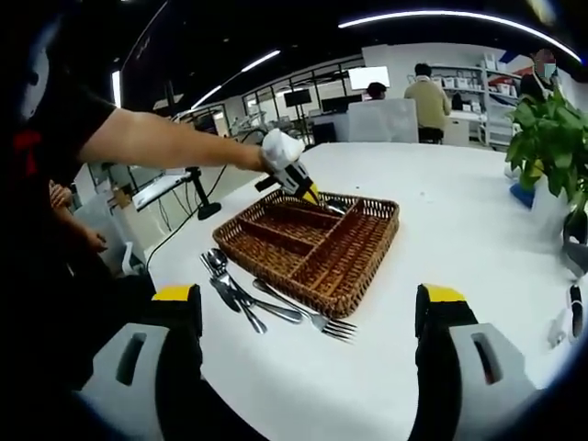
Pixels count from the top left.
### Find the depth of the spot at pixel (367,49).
Depth: 391.4cm.

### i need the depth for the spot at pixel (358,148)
About 100.3cm from the camera.

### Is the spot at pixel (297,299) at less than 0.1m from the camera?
no

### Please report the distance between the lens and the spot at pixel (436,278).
It's 24.3cm away.

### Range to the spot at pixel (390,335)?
The depth is 19.3cm.

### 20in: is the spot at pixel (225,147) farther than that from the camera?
no

